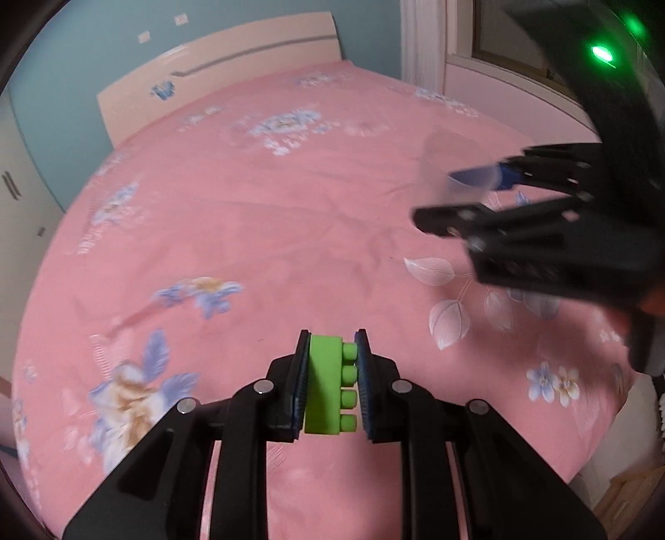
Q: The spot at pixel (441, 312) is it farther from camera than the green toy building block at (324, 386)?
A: yes
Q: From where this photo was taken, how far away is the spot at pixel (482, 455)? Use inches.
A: 1.7 inches
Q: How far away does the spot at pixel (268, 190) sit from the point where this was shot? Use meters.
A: 0.434 meters
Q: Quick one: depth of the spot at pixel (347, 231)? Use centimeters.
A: 35.0 centimeters
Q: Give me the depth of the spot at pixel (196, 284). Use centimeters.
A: 30.8 centimeters
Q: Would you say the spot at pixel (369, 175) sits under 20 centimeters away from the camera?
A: no
